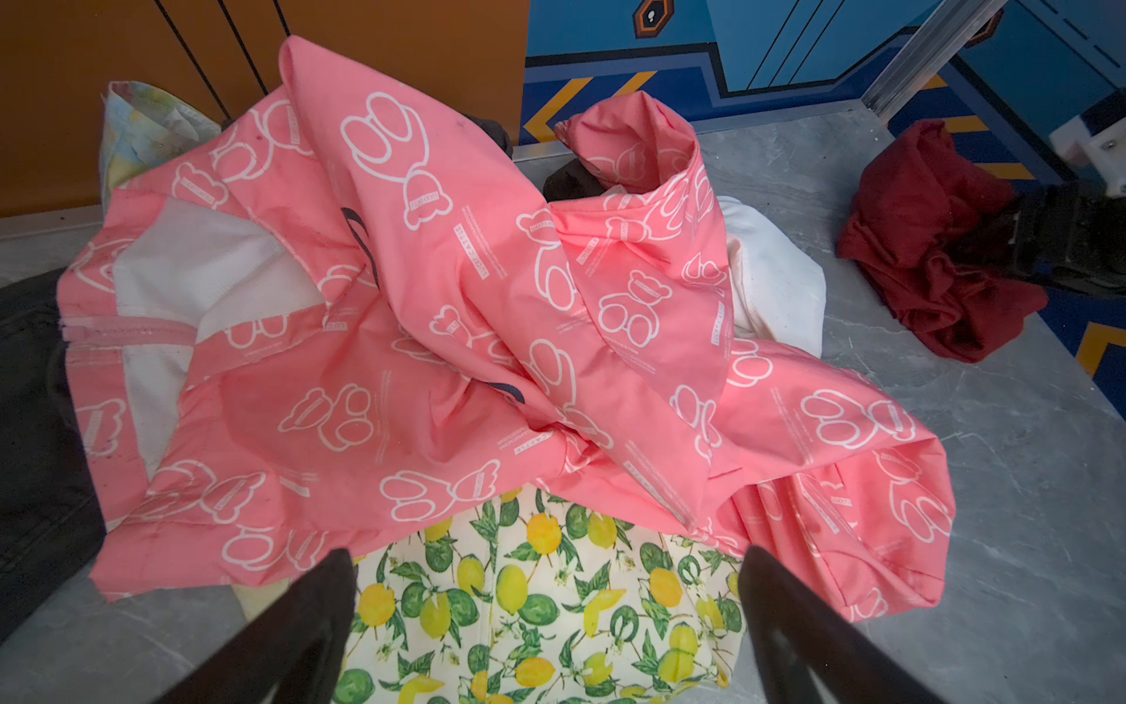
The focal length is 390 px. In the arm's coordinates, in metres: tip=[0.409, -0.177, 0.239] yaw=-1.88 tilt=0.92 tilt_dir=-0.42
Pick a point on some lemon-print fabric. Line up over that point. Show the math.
Lemon-print fabric: pixel (537, 602)
Going straight down, the gripper lands at: (508, 559)
Gap right in the image ≈ 0.019 m
Gap up in the image ≈ -0.022 m
Image right, in the arm's axes = (cos(yaw), sin(yaw)) = (cos(-1.88), sin(-1.88)) = (-0.304, -0.953)
Image up, in the arm's axes = (-sin(yaw), cos(yaw)) = (0.953, -0.304)
Move = gap right · image right + gap up · image up = 0.019 · (-0.304, -0.953) + (-0.022) · (0.953, -0.304) = (-0.027, -0.011) m
Goal = tip + move = (0.409, -0.177) + (-0.027, -0.011) = (0.382, -0.188) m
Distance to move = √((-0.027)² + (-0.011)²) = 0.029 m
Lined up to begin with (within 0.02 m)? 0.029 ≥ 0.02, so no
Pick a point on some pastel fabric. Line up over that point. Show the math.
Pastel fabric: pixel (365, 341)
Going straight down, the gripper lands at: (508, 559)
Gap right in the image ≈ -0.093 m
Gap up in the image ≈ 0.112 m
Image right, in the arm's axes = (cos(yaw), sin(yaw)) = (cos(-1.88), sin(-1.88)) = (-0.304, -0.953)
Image up, in the arm's axes = (-sin(yaw), cos(yaw)) = (0.953, -0.304)
Move = gap right · image right + gap up · image up = -0.093 · (-0.304, -0.953) + 0.112 · (0.953, -0.304) = (0.135, 0.055) m
Goal = tip + move = (0.409, -0.177) + (0.135, 0.055) = (0.544, -0.122) m
Distance to move = √(0.135² + 0.055²) = 0.146 m
Lined up to begin with (within 0.02 m)? 0.146 ≥ 0.02, so no
